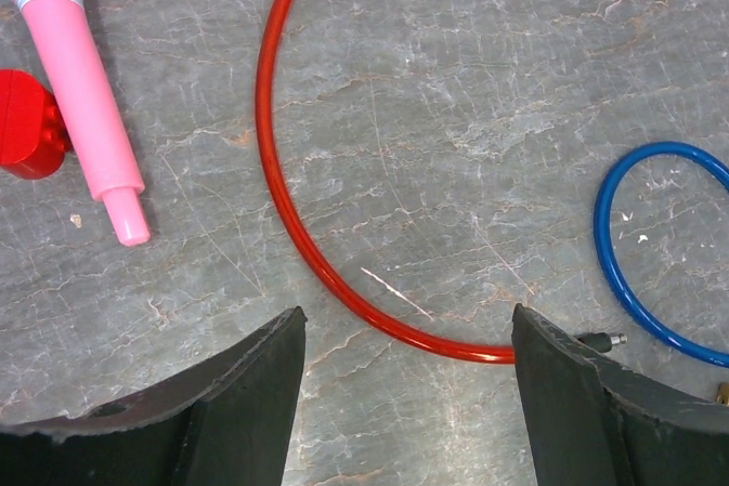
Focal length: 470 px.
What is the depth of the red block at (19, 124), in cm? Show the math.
True size ≈ 5.9 cm
Edge pixels: (0, 167), (39, 83)
Apparent size = √((39 - 0)² + (167 - 83)²) = 93 px
Depth = focal length · true size / apparent size = 470 · 5.9 / 93 = 29.8 cm
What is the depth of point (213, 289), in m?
0.335
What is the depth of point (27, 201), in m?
0.316
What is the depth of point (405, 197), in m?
0.376
